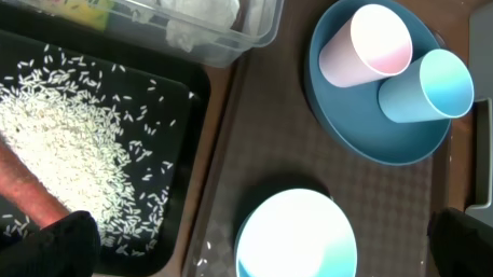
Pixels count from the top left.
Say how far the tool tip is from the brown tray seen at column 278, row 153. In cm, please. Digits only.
28.4
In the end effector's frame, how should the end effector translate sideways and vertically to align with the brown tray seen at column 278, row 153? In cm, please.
right: 1.9 / down: 14.2
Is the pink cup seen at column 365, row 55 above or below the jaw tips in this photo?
above
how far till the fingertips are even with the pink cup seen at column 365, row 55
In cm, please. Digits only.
27.2
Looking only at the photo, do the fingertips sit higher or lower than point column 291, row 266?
higher
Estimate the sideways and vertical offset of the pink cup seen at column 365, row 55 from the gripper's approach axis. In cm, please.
right: 10.6 / down: 4.0
